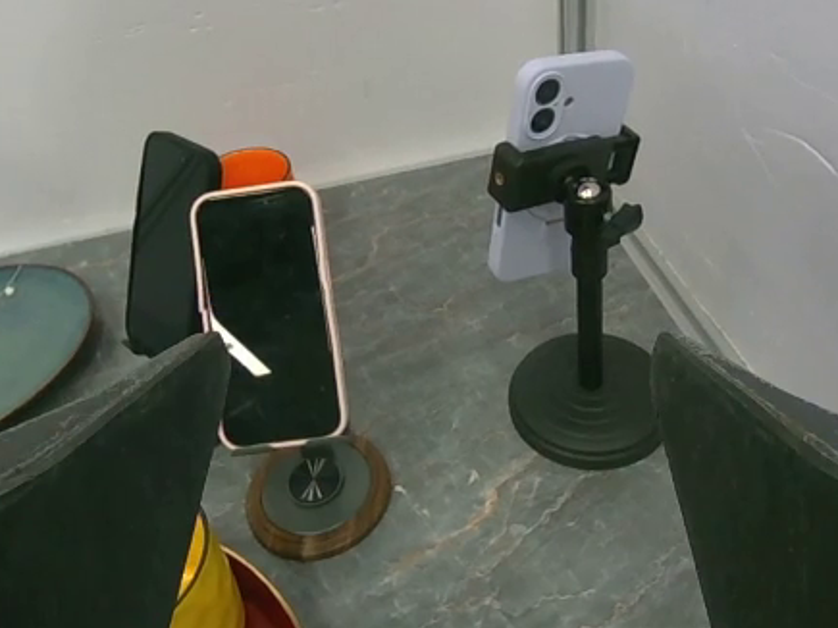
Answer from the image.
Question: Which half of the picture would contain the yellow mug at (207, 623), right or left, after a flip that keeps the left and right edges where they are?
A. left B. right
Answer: A

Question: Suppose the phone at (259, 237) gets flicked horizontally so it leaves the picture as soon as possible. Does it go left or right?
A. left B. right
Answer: A

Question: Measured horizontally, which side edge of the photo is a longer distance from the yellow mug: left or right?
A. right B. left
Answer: A

